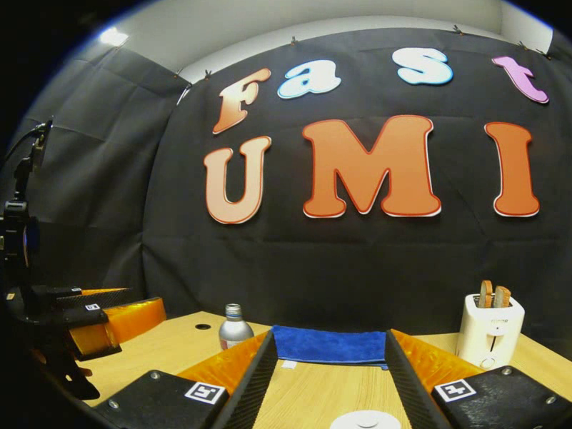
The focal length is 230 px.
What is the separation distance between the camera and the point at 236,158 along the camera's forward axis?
756mm

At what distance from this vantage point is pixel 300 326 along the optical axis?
0.608m

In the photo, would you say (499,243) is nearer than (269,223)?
Yes

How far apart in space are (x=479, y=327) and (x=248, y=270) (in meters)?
0.636

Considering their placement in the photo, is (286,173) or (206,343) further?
(286,173)

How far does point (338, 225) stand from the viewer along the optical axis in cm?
57.9

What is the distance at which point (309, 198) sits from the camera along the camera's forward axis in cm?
62.3

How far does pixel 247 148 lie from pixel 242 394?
2.461 ft

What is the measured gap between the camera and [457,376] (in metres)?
0.054

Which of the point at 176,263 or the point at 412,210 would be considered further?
the point at 176,263

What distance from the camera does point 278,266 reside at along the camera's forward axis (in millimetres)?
650

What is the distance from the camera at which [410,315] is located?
1.543 feet

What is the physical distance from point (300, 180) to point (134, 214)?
691 mm

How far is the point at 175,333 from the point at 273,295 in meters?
0.351

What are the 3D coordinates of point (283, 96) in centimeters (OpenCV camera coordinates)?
(-2.8, -48.2, 72.4)

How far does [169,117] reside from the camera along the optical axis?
999 millimetres

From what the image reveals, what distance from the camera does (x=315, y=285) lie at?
1.952 ft

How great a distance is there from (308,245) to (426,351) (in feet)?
1.731

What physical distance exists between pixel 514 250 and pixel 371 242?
395 mm

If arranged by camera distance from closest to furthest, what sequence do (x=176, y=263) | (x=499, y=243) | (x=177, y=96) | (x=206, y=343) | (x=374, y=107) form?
(x=499, y=243) → (x=206, y=343) → (x=374, y=107) → (x=176, y=263) → (x=177, y=96)

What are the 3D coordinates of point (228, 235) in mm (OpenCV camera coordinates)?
(-193, 76, 736)

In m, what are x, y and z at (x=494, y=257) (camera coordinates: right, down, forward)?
(0.506, 0.107, 0.375)

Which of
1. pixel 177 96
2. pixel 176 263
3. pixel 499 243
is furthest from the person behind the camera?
pixel 177 96
